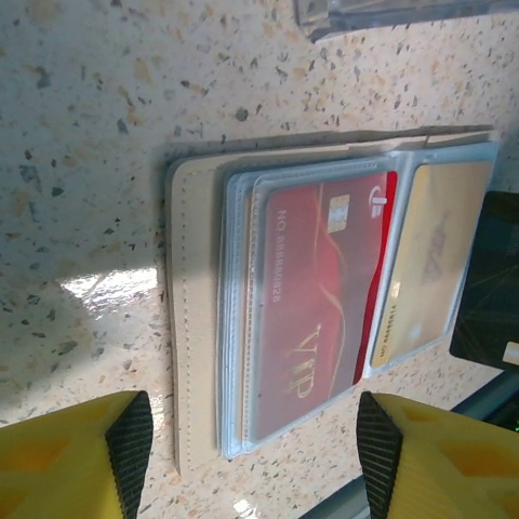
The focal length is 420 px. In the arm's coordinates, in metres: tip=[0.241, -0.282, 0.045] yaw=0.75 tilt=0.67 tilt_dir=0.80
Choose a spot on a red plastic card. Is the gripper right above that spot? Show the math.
Red plastic card: pixel (319, 287)
Where the gripper would land: (181, 343)
Gap right in the image ~ 0.044 m
Gap up in the image ~ 0.007 m
Image right, in the arm's axes = (cos(yaw), sin(yaw)) = (cos(0.75), sin(0.75)) = (0.732, 0.682)
Image up, in the arm's axes = (-sin(yaw), cos(yaw)) = (-0.682, 0.732)
Move = gap right * image right + gap up * image up = 0.044 * (0.732, 0.682) + 0.007 * (-0.682, 0.732) = (0.027, 0.035) m
Goal = tip + move = (0.241, -0.282) + (0.027, 0.035) = (0.268, -0.247) m
Length of the move = sqrt(0.027**2 + 0.035**2) = 0.044 m
Lined up (within 0.02 m)? 0.044 >= 0.02, so no
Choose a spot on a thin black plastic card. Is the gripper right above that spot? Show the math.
Thin black plastic card: pixel (518, 283)
Where the gripper would land: (181, 343)
Gap right in the image ~ 0.153 m
Gap up in the image ~ -0.019 m (measured in the arm's xy plane; from this camera angle, the point appears above the landing spot)
Image right, in the arm's axes = (cos(yaw), sin(yaw)) = (cos(0.75), sin(0.75)) = (0.732, 0.682)
Image up, in the arm's axes = (-sin(yaw), cos(yaw)) = (-0.682, 0.732)
Move = gap right * image right + gap up * image up = 0.153 * (0.732, 0.682) + (-0.019) * (-0.682, 0.732) = (0.125, 0.090) m
Goal = tip + move = (0.241, -0.282) + (0.125, 0.090) = (0.366, -0.192) m
Length of the move = sqrt(0.125**2 + 0.090**2) = 0.154 m
Lined up (within 0.02 m)? 0.154 >= 0.02, so no
